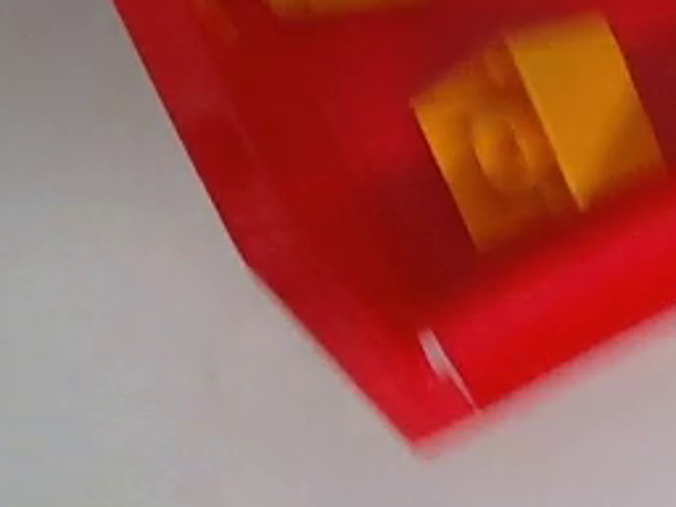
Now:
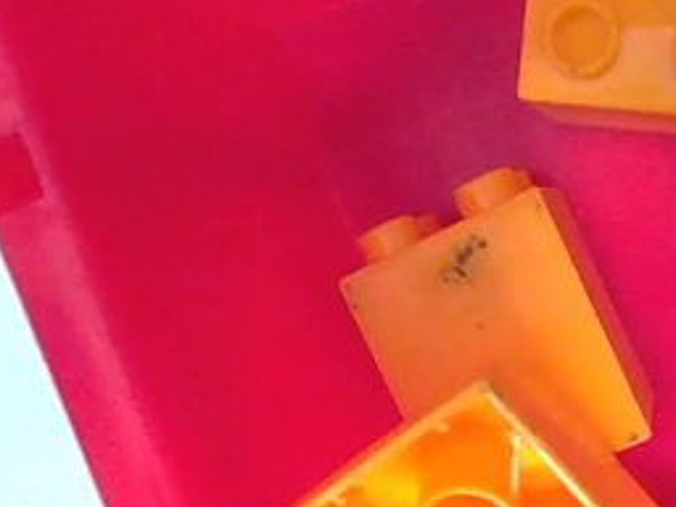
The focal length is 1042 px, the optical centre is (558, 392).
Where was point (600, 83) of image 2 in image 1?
out of view
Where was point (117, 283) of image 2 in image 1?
out of view
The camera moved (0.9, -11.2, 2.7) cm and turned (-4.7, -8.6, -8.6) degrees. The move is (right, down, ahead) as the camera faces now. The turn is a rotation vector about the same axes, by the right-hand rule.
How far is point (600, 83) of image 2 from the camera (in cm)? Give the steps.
Match in image 1: out of view, so can't triangulate
Depth by eye ≈ 13.2 cm
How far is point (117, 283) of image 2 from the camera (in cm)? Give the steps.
Match in image 1: out of view, so can't triangulate
Depth by eye ≈ 10.7 cm
